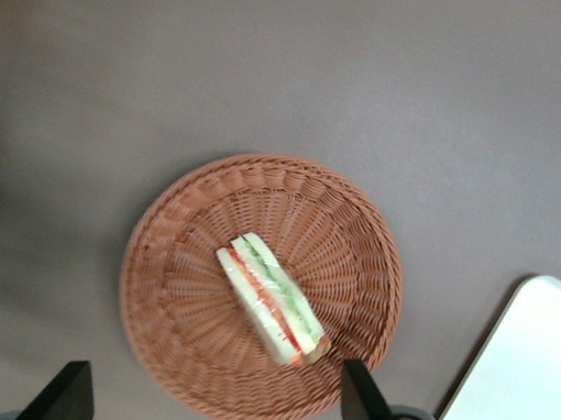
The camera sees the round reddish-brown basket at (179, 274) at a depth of 47.2 centimeters.
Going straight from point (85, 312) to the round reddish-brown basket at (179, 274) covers 12.0 centimeters.
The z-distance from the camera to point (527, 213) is 51.6 centimeters.
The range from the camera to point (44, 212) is 45.9 centimeters.
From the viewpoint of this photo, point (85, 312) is 47.8 centimeters away.
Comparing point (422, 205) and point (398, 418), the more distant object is point (422, 205).
